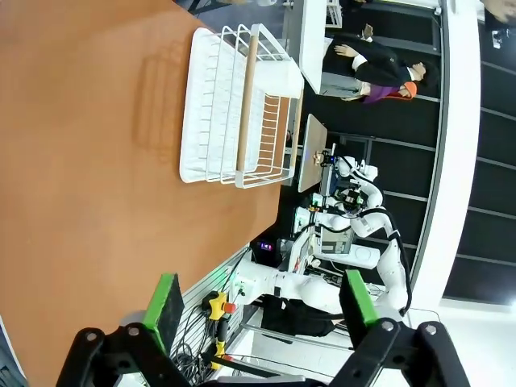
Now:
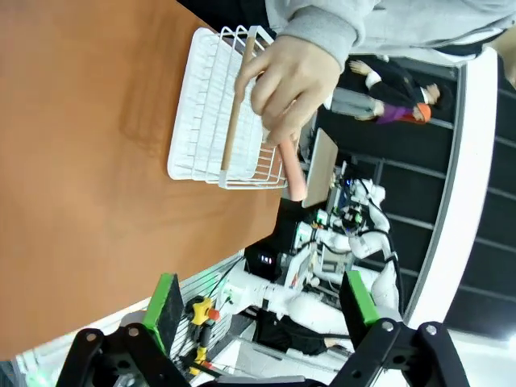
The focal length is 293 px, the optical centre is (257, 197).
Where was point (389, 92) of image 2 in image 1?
[375, 73]
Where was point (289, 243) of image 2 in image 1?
[288, 228]
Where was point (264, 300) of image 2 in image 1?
[276, 288]
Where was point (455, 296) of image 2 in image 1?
[453, 264]
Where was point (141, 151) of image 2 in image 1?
[154, 159]
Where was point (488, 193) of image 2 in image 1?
[479, 163]
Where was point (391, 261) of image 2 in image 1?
[394, 239]
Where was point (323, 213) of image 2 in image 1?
[318, 195]
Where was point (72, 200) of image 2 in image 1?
[94, 217]
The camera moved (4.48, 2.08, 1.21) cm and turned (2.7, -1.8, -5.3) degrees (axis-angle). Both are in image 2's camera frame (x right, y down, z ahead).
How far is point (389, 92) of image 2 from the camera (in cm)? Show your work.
Same point in image 1: (375, 73)
Lens distortion: too large to triangulate
Estimated depth ≈ 189.7 cm
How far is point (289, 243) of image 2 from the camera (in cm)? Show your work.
Same point in image 1: (288, 228)
Lens distortion: small
With the camera's turn undone = (288, 228) rotated by (-2.7, 1.8, 5.3) degrees = (294, 245)
Disparity in x = 294 - 289 = 5 px, too small to triangulate
Estimated depth ≈ 221.3 cm
